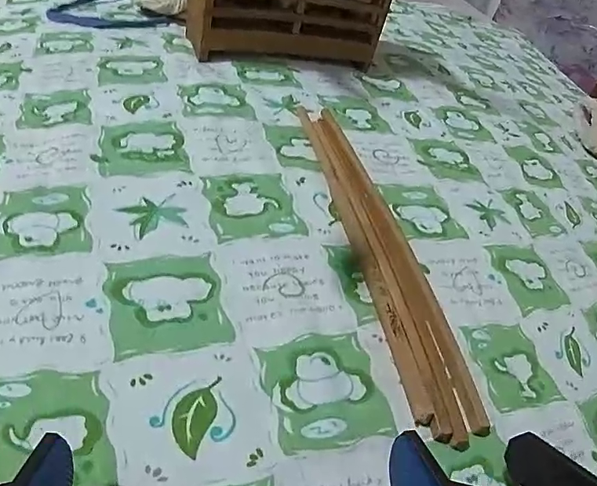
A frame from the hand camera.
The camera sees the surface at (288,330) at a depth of 17.6 cm.
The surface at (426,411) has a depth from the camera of 16.2 cm.
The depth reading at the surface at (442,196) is 27.0 cm.
